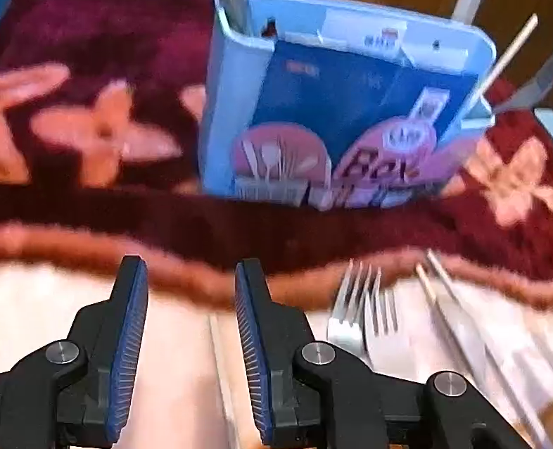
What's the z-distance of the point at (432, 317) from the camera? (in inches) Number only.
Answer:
9.5
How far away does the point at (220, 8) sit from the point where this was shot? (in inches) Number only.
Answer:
7.7
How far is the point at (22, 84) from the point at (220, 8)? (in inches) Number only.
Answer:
7.2
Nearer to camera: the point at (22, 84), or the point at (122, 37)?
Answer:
point at (22, 84)
